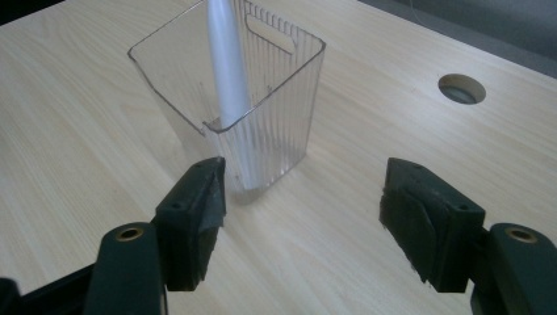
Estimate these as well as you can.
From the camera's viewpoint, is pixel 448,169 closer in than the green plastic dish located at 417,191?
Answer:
I can't find the green plastic dish in this picture.
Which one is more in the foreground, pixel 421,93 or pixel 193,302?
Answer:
Pixel 193,302, it seems.
